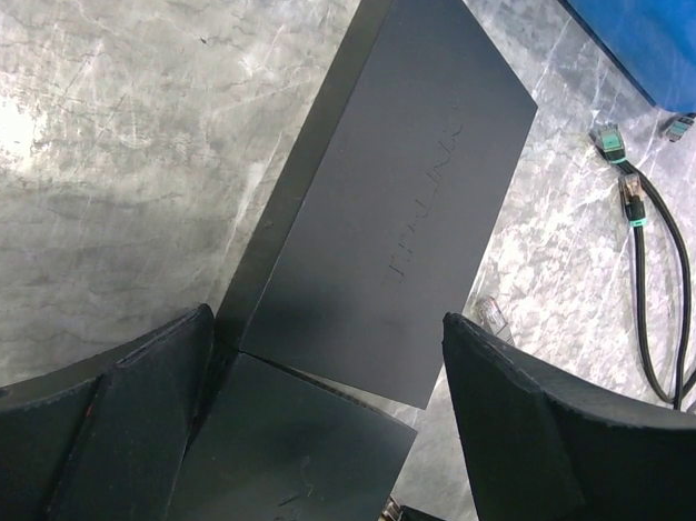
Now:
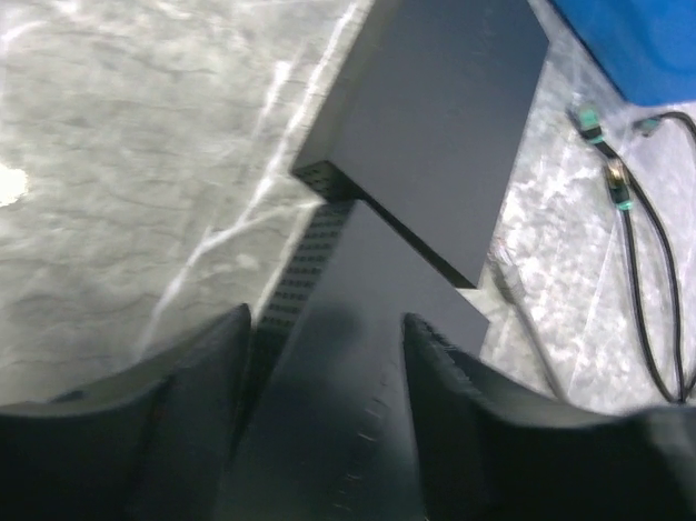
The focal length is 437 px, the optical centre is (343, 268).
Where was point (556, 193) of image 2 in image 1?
[561, 225]
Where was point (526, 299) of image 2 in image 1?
[517, 339]
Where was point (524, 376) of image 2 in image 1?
hidden
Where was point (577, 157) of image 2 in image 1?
[589, 180]
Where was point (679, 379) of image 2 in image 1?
[678, 378]
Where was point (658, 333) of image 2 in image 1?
[662, 339]
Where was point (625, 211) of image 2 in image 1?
[637, 227]
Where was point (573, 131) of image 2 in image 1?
[588, 152]
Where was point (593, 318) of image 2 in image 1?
[590, 340]
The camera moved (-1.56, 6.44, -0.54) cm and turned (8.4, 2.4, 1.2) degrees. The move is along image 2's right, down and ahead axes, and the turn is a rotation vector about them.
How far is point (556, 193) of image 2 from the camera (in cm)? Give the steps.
Match in image 1: (561, 225)
Lens distortion: small
With the camera's turn undone = (561, 225) rotated by (-8.4, -2.4, -1.2) degrees = (537, 285)
Shift in y = 285 − 193 = 92 px
Pixels from centre = 285 − 268 = 17 px
Depth = (focal length × move down − pixels from centre × move ahead) / shift = (437 × 6.44 − 17 × (-0.54)) / 92 = (2814.28 − (-9.18)) / 92 = 2823.46 / 92 = 30.7 cm
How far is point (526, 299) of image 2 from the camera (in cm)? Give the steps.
Match in image 1: (517, 339)
Lens distortion: small
With the camera's turn undone = (517, 339) rotated by (-8.4, -2.4, -1.2) degrees = (504, 402)
Shift in y = 402 − 299 = 103 px
Pixels from centre = 402 − 268 = 134 px
Depth = (focal length × move down − pixels from centre × move ahead) / shift = (437 × 6.44 − 134 × (-0.54)) / 103 = (2814.28 − (-72.36)) / 103 = 2886.64 / 103 = 28.0 cm
